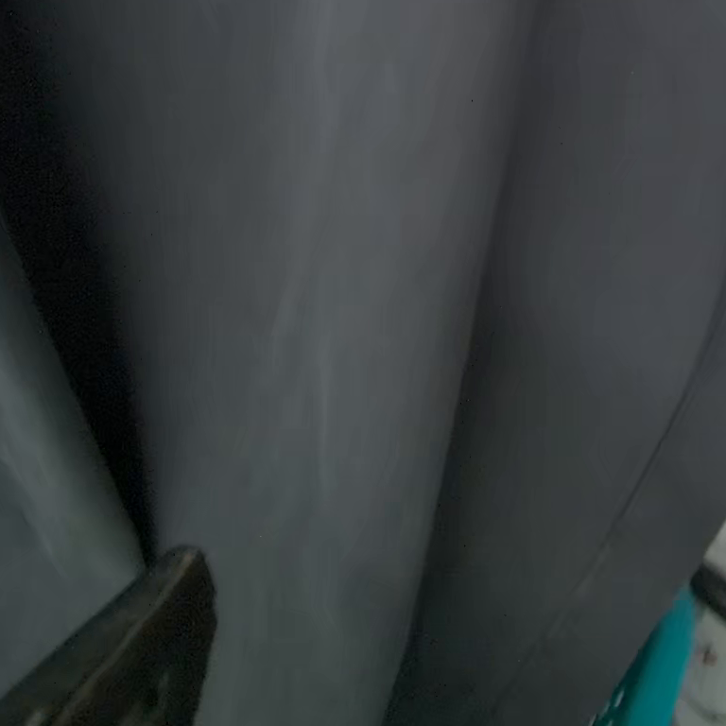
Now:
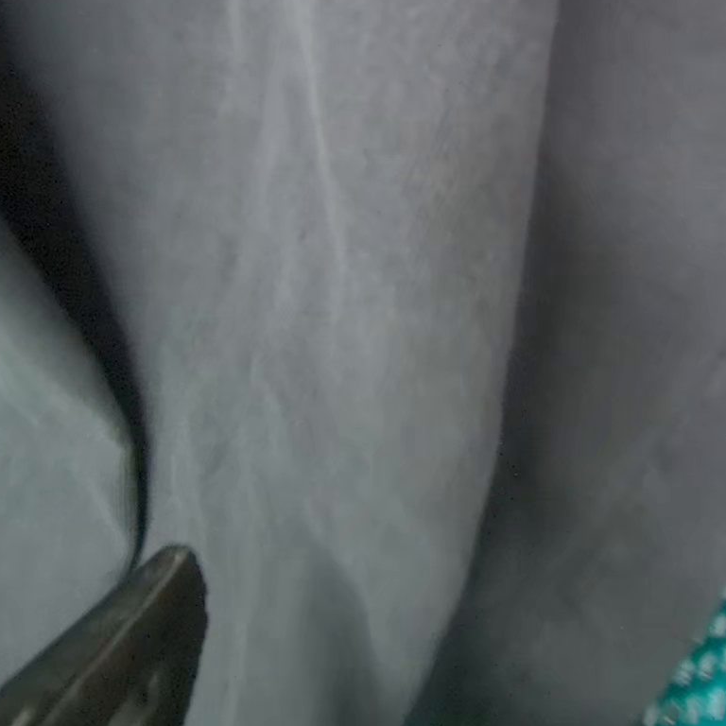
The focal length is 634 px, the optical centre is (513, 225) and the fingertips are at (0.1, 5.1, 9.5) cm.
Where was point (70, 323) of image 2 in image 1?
[107, 472]
